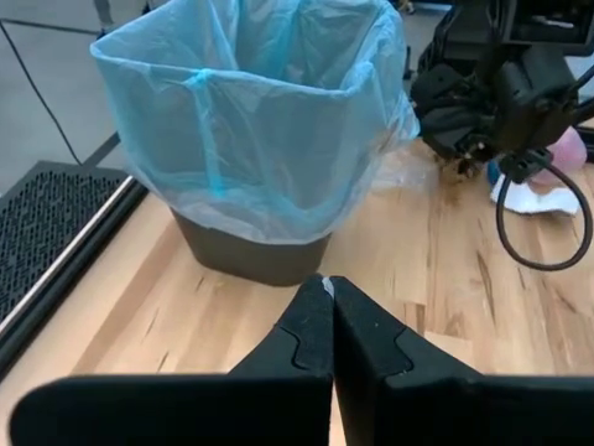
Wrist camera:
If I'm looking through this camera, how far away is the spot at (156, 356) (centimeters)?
37.0
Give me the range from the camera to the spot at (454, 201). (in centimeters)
54.4
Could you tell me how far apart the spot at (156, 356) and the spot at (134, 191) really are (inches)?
9.3
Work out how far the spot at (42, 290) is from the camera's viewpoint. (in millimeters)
396
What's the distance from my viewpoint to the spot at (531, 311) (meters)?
0.420
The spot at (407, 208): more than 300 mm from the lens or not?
yes
